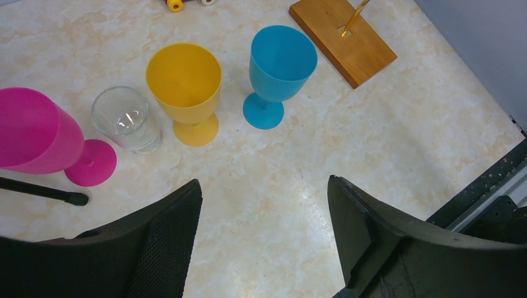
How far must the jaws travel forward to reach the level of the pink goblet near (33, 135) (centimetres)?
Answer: ~12.7 cm
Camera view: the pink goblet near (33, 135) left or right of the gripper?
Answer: left
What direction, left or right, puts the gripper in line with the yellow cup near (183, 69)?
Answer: left
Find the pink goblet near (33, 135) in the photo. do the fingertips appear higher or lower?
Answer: lower
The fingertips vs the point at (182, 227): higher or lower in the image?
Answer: higher
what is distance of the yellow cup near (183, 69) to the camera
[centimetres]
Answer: ~34.2 cm
